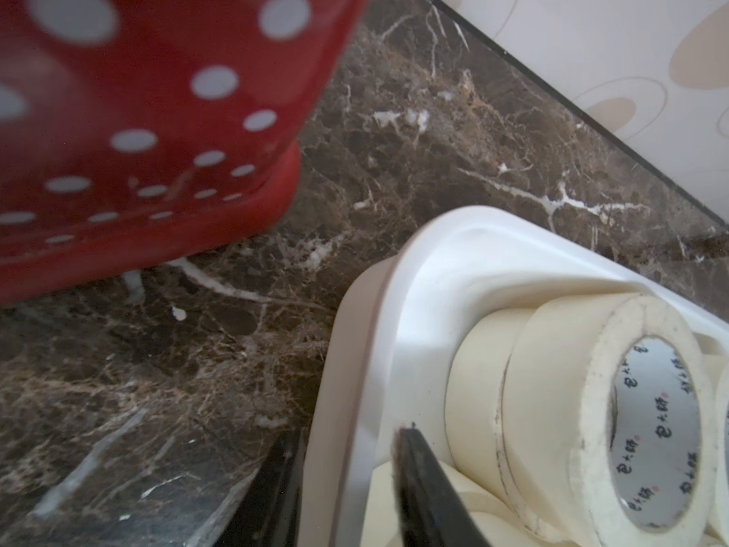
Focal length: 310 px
Are the jaws located right of the red white-dotted toaster at pixel (99, 131) in this frame?
(A) Yes
(B) No
-> A
In the photo, is the tape roll at pixel (548, 399) right or left of the red white-dotted toaster at pixel (99, 131)?
(A) left
(B) right
-> B
Does forward motion of 5 centimetres put the gripper's fingertips on the near side of the point level with the tape roll at pixel (548, 399)?
(A) Yes
(B) No
-> B
would the tape roll at pixel (548, 399) travel farther from the camera or closer to it on its way to the red white-dotted toaster at pixel (99, 131)?
(A) farther
(B) closer
-> B
To get the red white-dotted toaster at pixel (99, 131) to the tape roll at pixel (548, 399), which way does it have to go in the frame: down or up?
(A) up
(B) down
-> B
